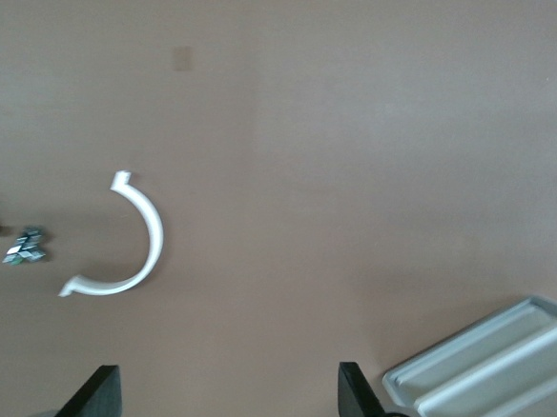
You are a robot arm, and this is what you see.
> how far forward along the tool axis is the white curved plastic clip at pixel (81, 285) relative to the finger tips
Approx. 359 millimeters.
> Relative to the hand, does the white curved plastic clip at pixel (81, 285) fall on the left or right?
Left.
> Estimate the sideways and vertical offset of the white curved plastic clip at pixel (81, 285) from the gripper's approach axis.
238 millimeters to the left, 45 millimeters down.
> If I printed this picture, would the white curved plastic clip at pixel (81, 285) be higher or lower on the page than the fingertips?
Higher.
